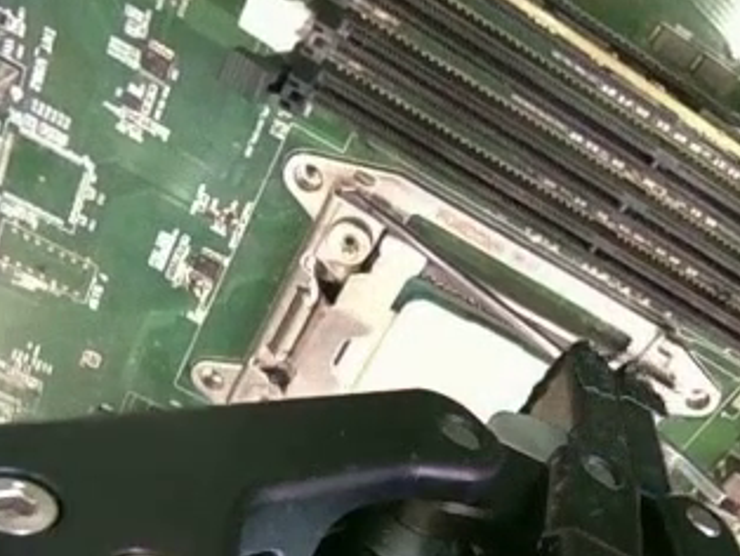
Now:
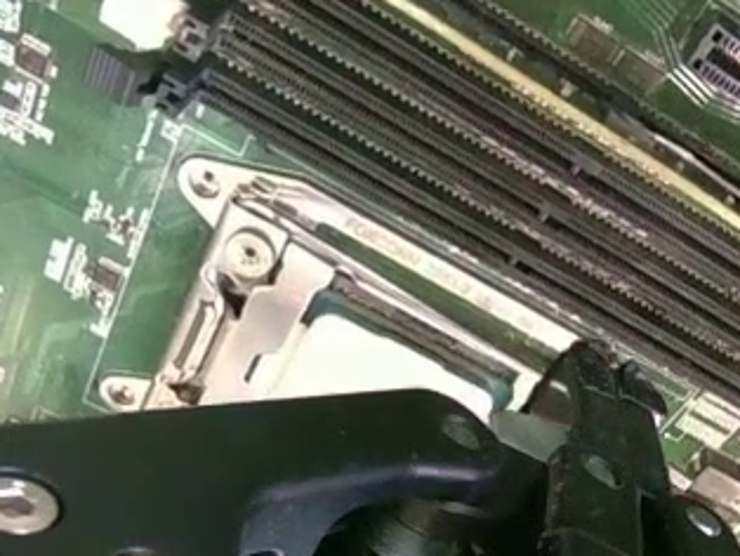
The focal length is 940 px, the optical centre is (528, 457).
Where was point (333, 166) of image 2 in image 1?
[431, 160]
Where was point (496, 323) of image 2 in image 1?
[571, 308]
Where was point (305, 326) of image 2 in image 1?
[394, 312]
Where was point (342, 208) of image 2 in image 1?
[435, 200]
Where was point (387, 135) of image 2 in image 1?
[483, 132]
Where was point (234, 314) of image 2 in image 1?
[327, 301]
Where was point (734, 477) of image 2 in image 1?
out of view
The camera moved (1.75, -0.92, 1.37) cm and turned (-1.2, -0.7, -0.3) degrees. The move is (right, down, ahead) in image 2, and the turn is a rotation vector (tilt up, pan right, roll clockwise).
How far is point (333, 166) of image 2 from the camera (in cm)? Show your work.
Match in image 1: (431, 160)
Lens distortion: small
Without the rotation = (431, 160) rotated by (1.2, 0.7, 0.3) degrees = (444, 138)
Shift in x = 444 - 333 = 111 px
Pixels from centre = 444 - 528 = -84 px
Depth = (focal length × move right - pixels from centre × move ahead) / shift = (940 × 1.75 - (-84) × 1.37) / 111 = (1645 - (-115.08)) / 111 = 1760.08 / 111 = 15.9 cm
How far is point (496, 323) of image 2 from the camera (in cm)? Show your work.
Match in image 1: (571, 308)
Lens distortion: small
Without the rotation = (571, 308) rotated by (1.2, 0.7, 0.3) degrees = (584, 288)
Shift in x = 584 - 496 = 88 px
Pixels from centre = 584 - 528 = 56 px
Depth = (focal length × move right - pixels from centre × move ahead) / shift = (940 × 1.75 - 56 × 1.37) / 88 = (1645 - 76.72) / 88 = 1568.28 / 88 = 17.8 cm
